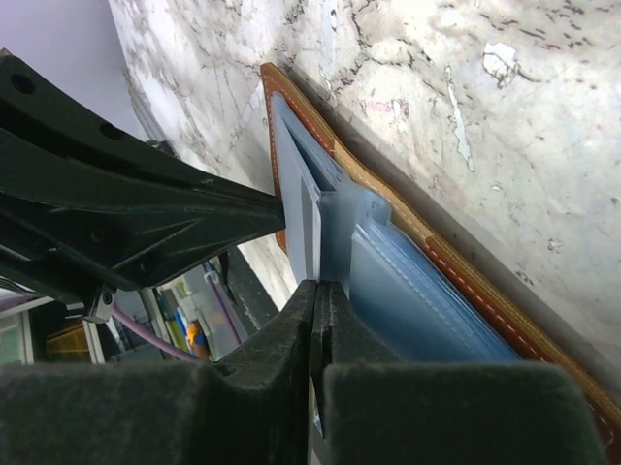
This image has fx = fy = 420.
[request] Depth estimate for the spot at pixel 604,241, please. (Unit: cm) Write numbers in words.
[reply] Seven centimetres.
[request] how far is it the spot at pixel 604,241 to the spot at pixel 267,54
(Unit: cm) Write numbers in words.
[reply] Fourteen centimetres.
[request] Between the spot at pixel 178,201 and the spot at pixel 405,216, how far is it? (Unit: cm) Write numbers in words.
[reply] Ten centimetres.
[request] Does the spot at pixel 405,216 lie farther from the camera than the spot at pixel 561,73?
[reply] Yes.
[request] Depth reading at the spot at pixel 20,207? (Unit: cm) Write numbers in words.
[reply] Sixteen centimetres.
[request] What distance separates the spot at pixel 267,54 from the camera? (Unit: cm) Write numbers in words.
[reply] Seventeen centimetres.
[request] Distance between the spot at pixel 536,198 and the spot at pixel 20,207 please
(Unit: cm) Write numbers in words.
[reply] Seventeen centimetres.
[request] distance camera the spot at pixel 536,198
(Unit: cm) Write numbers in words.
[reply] Eight centimetres.
